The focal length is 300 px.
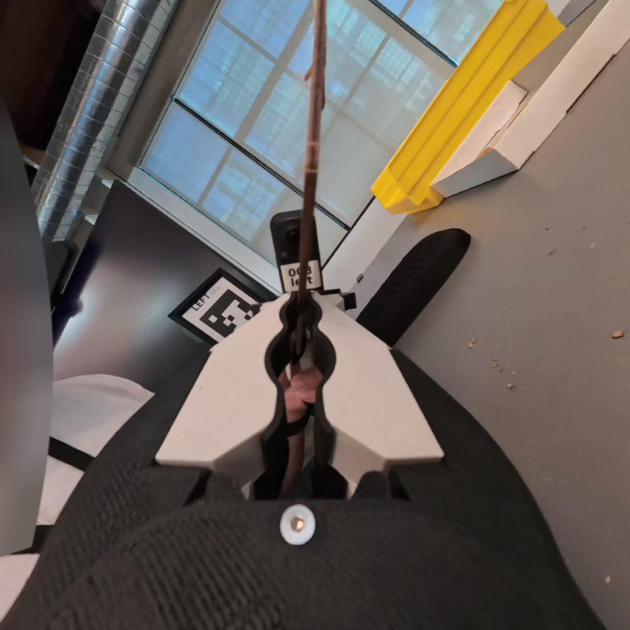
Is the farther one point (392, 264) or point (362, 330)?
point (392, 264)

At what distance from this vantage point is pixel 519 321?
165 millimetres

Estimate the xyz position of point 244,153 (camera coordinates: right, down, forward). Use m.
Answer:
(-0.673, -1.517, 2.802)

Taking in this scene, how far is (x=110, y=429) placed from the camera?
29.9cm

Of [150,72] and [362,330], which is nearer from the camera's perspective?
[362,330]

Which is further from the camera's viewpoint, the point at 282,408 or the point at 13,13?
the point at 13,13

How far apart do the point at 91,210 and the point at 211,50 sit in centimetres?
177.3

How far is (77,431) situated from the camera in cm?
28.4

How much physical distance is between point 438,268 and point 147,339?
1672 millimetres

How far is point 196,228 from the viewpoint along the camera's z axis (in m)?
2.90

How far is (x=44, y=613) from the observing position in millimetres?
42

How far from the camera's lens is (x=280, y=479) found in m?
0.34

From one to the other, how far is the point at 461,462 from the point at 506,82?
56.6 centimetres

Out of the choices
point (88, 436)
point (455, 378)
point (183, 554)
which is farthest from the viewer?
point (88, 436)

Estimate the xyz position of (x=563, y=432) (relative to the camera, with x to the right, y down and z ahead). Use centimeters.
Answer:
(8.9, 4.2, 11.1)

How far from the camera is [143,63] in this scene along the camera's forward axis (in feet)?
6.92

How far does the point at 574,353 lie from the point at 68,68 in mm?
3606

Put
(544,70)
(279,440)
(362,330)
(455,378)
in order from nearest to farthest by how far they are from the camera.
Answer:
1. (279,440)
2. (362,330)
3. (455,378)
4. (544,70)

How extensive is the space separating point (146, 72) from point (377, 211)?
2.35 metres

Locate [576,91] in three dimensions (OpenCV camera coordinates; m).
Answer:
(0.231, -0.198, 0.277)

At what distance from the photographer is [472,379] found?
0.17m

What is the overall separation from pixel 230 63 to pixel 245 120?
0.46 meters

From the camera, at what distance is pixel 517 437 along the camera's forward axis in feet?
0.41
